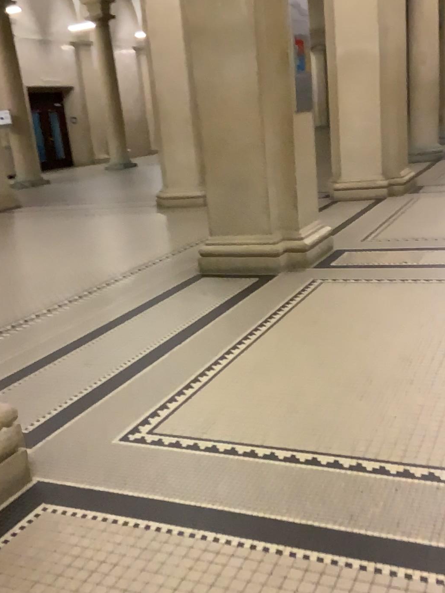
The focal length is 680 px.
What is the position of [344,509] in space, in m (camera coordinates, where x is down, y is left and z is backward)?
(0.66, -0.38, -2.09)

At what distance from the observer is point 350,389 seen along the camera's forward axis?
2985 mm

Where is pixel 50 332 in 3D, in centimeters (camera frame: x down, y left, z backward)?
(23, 108, -431)

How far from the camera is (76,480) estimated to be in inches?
96.3

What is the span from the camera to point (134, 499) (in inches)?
89.7

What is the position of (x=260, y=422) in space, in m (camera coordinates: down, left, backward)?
(0.52, -0.16, -2.78)

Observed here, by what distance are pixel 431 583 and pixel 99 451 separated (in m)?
1.40

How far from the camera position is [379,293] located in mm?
4424

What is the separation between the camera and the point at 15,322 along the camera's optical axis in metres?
4.57

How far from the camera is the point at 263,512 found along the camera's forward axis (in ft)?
6.97

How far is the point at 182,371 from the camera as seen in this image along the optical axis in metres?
3.44

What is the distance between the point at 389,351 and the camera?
339 centimetres

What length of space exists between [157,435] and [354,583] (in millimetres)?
1191

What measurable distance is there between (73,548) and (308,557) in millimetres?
710

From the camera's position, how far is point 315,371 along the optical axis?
3.25m
